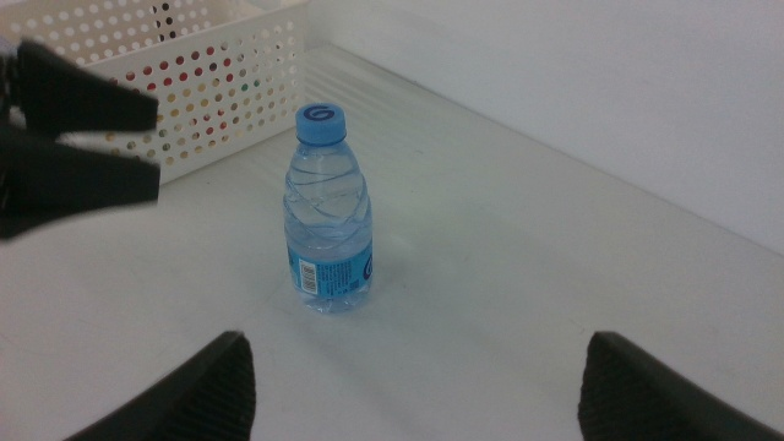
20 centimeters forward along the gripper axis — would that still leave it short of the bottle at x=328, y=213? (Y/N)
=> Y.
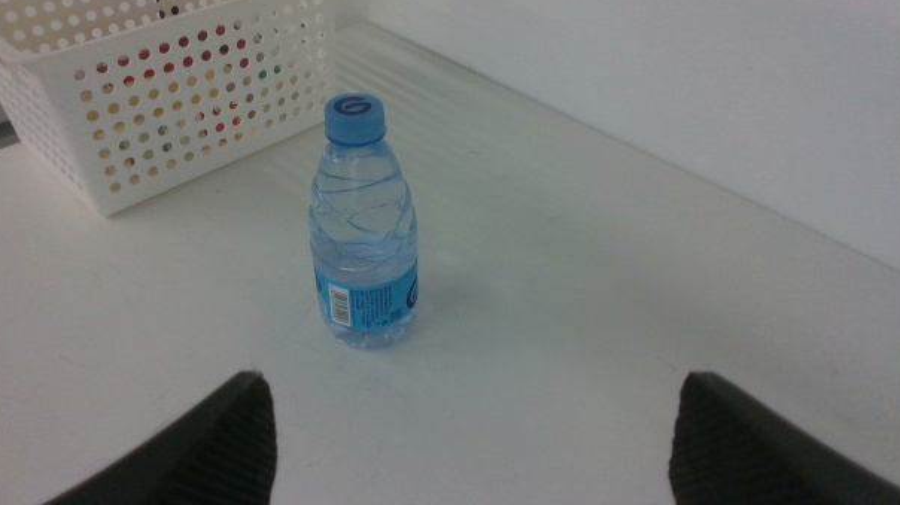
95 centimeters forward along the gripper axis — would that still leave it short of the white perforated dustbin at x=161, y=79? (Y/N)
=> N.
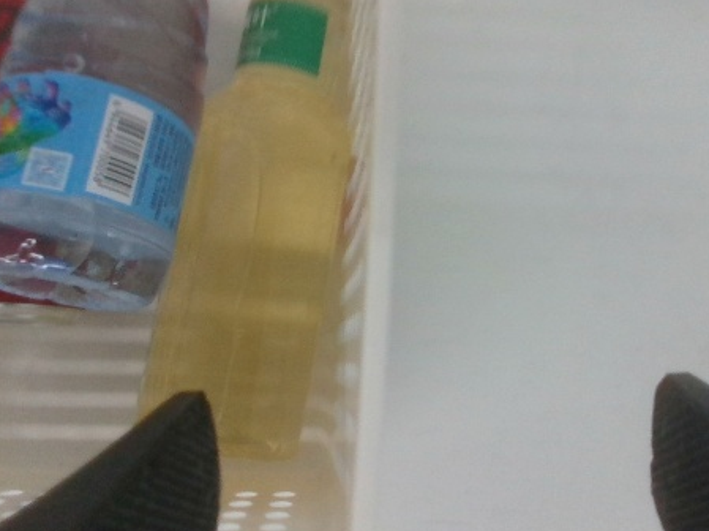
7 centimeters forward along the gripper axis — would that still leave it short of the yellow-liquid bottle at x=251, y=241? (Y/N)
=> Y.
